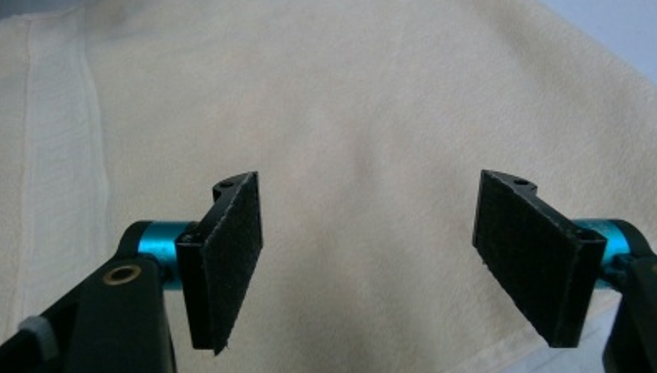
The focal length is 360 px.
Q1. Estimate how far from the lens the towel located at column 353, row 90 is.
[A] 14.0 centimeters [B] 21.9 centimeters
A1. [B] 21.9 centimeters

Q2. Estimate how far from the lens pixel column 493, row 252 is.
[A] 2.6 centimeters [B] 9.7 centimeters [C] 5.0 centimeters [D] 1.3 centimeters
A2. [B] 9.7 centimeters

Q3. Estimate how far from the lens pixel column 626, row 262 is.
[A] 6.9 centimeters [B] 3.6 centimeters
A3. [A] 6.9 centimeters

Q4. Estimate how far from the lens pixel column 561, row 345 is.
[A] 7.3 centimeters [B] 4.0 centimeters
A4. [A] 7.3 centimeters

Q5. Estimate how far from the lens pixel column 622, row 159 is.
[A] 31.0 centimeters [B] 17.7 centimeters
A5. [B] 17.7 centimeters

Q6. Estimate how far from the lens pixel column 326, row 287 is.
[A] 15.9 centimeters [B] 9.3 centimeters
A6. [A] 15.9 centimeters

